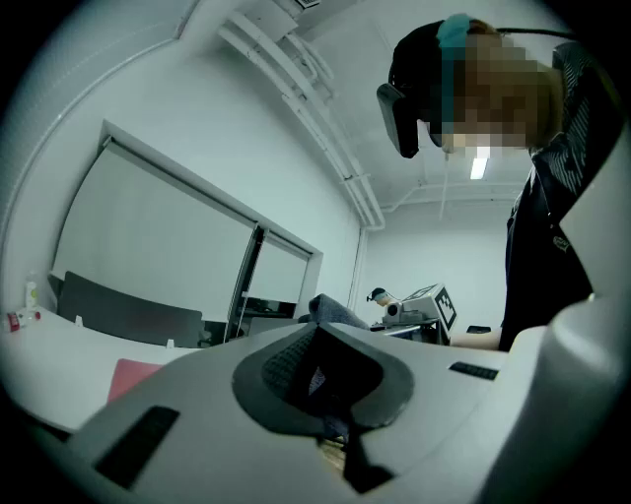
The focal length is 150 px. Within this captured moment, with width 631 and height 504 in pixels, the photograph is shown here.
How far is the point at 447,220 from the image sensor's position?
2.076 meters

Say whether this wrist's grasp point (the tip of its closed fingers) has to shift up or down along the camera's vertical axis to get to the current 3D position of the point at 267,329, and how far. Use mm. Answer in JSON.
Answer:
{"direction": "down", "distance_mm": 509}

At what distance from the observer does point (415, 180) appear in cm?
217.0

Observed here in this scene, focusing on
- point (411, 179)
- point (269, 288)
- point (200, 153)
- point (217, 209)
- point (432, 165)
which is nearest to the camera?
point (200, 153)

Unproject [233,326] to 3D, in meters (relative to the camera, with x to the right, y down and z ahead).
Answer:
(-0.684, 0.602, 1.052)

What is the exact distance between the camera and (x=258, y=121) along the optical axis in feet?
3.154

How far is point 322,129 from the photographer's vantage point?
129.1 cm

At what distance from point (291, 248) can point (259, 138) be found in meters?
1.057

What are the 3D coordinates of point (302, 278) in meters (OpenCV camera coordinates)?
(-0.167, 0.287, 1.676)

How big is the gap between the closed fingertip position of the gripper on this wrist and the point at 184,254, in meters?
1.040

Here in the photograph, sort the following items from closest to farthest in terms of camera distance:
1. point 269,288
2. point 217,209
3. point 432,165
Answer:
point 217,209, point 269,288, point 432,165

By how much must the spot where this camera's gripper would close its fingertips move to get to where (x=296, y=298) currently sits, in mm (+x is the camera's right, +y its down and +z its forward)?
(-237, 457, 1495)

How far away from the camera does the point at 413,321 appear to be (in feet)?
0.561

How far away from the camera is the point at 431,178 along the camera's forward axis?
203.7 cm

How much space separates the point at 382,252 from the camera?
2502 millimetres

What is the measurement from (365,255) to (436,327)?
8.389 ft

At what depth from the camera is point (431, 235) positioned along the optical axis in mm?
2159

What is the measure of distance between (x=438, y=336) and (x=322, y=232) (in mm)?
1577

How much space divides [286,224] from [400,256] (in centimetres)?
202.3

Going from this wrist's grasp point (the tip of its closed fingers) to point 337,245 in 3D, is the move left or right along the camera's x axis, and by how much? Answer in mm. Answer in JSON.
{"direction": "right", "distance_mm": 269}

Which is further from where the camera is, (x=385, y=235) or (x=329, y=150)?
(x=385, y=235)

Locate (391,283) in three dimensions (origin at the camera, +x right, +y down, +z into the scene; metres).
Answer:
(1.234, 0.510, 2.268)

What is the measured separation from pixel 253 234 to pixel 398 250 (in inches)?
89.62

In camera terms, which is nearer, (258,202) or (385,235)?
(258,202)

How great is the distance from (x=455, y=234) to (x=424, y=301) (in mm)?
2824

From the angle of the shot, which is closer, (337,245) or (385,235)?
(337,245)

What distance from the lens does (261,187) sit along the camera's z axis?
1.043m
